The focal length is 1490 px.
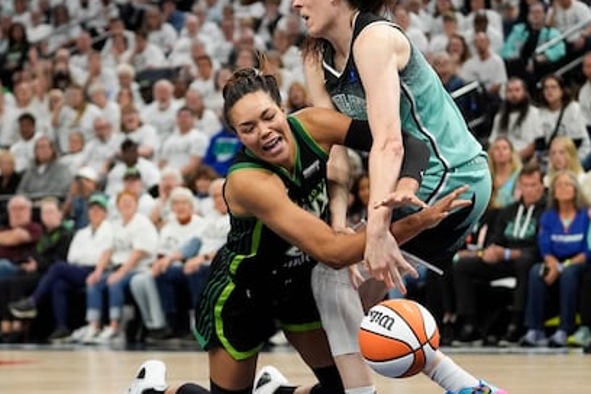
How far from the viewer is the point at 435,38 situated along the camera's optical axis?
14.1 m

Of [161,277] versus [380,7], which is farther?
[161,277]

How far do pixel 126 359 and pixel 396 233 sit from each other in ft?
20.9

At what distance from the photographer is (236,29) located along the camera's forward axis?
16.5 meters

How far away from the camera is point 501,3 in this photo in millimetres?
14495

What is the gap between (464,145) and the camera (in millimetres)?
4800

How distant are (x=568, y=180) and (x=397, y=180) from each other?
678cm

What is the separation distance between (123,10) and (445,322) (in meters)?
8.66

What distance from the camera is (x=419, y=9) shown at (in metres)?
14.7

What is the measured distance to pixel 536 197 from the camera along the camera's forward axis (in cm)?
1137

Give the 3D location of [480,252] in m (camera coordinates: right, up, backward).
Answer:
(1.43, -0.43, -11.48)

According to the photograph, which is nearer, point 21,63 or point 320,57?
point 320,57

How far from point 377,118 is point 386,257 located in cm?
43

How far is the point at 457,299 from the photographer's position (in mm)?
11505

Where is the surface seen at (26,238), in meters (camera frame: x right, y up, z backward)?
(-2.46, -0.38, -13.72)

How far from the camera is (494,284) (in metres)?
11.6

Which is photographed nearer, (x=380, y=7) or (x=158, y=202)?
(x=380, y=7)

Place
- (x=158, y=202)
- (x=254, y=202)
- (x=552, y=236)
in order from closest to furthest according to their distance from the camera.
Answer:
(x=254, y=202) → (x=552, y=236) → (x=158, y=202)

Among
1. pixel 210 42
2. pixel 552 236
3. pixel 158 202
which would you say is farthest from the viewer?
pixel 210 42

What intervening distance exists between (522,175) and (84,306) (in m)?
4.35

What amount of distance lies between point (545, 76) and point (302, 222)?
30.2 feet

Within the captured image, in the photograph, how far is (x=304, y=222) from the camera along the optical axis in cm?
444

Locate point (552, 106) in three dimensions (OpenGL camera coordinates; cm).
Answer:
(211, 74, -1220)
